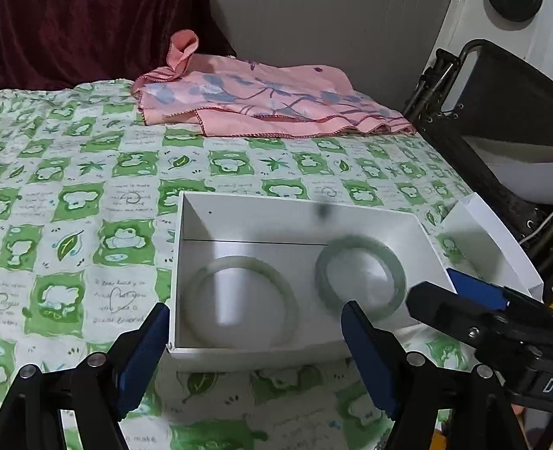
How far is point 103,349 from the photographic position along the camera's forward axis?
11.1cm

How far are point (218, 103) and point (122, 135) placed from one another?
0.127 metres

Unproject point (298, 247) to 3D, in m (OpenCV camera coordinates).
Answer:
(0.016, 0.016, 0.199)

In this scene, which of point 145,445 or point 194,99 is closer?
point 145,445

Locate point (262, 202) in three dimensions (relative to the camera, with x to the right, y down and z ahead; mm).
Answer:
(-9, -14, 167)

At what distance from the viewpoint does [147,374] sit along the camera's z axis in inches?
2.84

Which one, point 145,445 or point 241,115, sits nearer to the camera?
point 145,445

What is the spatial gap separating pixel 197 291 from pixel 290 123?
26.0 centimetres

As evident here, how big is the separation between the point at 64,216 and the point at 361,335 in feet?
0.707

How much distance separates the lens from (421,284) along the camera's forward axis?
10.9 cm

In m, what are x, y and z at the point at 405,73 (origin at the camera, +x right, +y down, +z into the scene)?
(0.437, -0.505, 0.701)

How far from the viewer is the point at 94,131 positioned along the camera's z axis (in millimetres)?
243

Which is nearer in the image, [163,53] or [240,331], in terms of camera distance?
[240,331]

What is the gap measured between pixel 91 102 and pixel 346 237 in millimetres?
378

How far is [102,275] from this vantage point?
0.141 m

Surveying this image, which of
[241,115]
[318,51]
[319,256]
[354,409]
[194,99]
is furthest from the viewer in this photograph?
[318,51]

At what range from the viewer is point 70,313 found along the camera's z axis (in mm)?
116

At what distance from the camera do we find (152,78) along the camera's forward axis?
1.090ft

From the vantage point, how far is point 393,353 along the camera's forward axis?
75 millimetres

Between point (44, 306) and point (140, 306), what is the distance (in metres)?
0.068

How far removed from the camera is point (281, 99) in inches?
14.72

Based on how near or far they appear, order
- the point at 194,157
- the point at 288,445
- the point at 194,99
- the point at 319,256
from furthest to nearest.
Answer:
the point at 194,99 → the point at 194,157 → the point at 319,256 → the point at 288,445

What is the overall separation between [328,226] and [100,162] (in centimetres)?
21.7
